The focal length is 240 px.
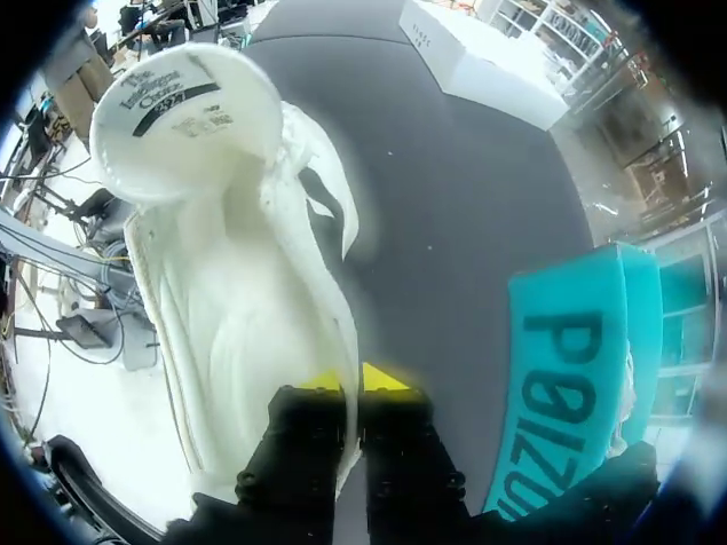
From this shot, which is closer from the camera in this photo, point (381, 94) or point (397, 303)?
point (397, 303)

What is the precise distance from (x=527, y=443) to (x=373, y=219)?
1.025 feet

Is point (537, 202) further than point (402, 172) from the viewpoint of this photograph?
Yes

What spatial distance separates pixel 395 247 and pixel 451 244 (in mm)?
66

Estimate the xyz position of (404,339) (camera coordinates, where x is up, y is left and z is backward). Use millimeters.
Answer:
(-65, -40, -227)

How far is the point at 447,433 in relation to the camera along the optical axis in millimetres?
212

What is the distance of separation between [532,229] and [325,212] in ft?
0.945

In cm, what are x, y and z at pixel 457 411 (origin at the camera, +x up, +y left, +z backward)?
(-15.2, -10.4, -21.9)

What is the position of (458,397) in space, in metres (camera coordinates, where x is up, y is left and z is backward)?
(-0.135, -0.104, -0.222)

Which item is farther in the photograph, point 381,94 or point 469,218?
point 381,94

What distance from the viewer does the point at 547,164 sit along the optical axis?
33.1 centimetres

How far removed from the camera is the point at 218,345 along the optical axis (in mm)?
170

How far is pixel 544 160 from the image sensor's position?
13.03 inches

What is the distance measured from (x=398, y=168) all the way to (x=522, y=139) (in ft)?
0.977

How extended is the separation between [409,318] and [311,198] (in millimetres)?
150

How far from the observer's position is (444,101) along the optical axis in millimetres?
310

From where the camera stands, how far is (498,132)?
12.51 inches

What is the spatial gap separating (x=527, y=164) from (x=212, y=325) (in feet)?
1.607

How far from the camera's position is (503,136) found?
12.49 inches

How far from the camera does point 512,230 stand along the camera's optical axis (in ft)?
0.903

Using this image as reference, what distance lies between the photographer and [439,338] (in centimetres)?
23.2
